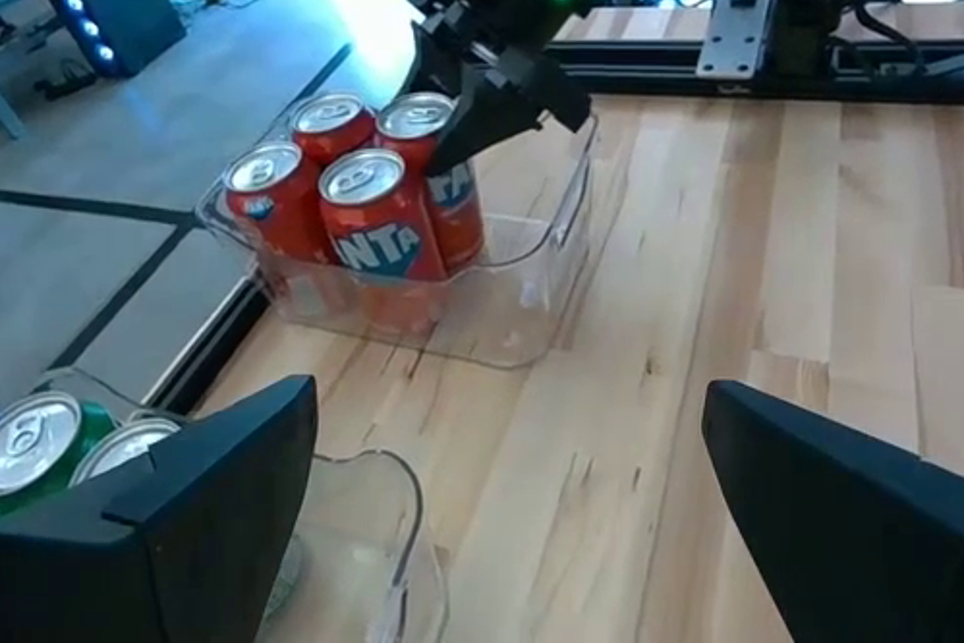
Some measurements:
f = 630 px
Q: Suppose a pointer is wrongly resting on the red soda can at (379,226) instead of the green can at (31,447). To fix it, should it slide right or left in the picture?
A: left
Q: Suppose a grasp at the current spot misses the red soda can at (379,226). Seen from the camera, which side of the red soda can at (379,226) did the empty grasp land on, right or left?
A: right
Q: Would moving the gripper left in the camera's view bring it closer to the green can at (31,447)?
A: yes
